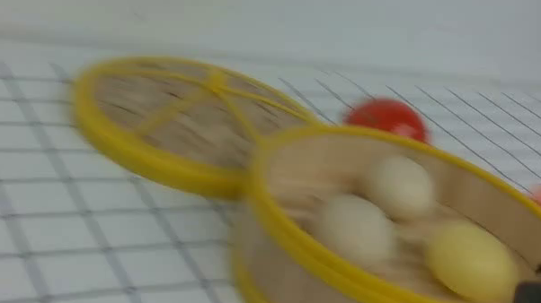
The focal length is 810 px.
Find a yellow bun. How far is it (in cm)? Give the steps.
Location: (472, 265)
Edge pixels: (454, 292), (492, 236)
Size in the image = sqrt((492 - 454)^2 + (292 - 236)^2) = 68 px
Physical size ≈ 4.4 cm
Distance = focal length * physical size / size in the image = 810 * 4.4 / 68 = 52.4 cm
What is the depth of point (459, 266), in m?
0.489
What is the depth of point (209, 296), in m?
0.477
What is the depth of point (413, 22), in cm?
95.1
